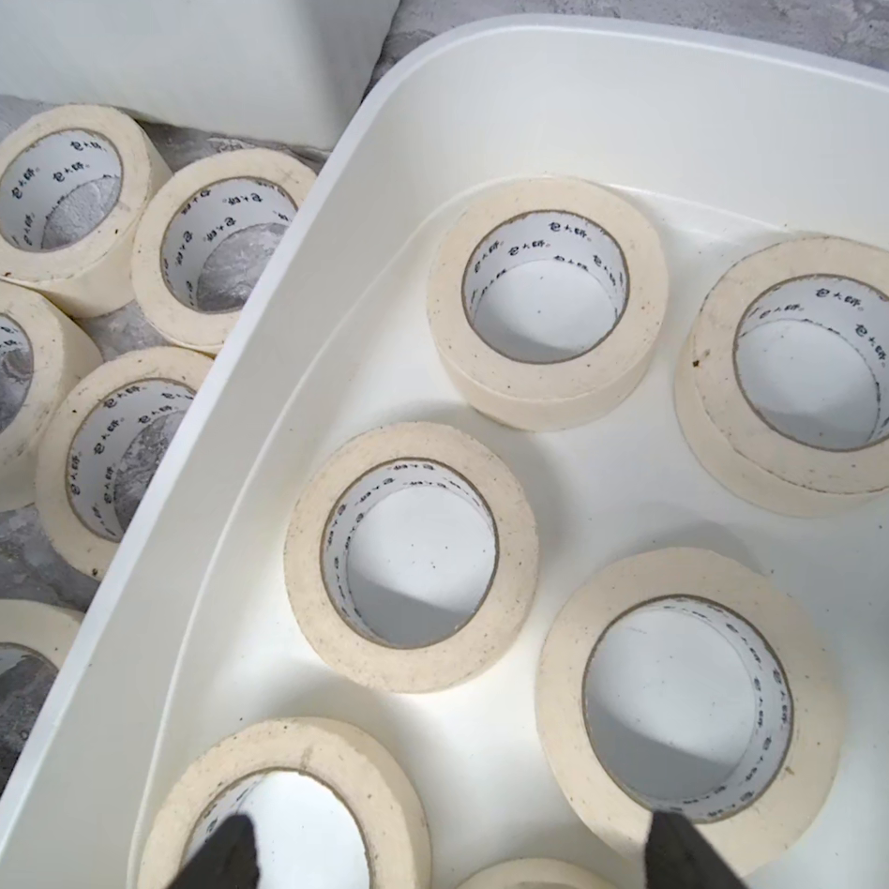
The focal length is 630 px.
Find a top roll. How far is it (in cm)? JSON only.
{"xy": [77, 144], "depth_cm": 39.6}
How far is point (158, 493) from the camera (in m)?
0.248
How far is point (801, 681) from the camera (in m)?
0.249
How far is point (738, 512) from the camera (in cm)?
30.8
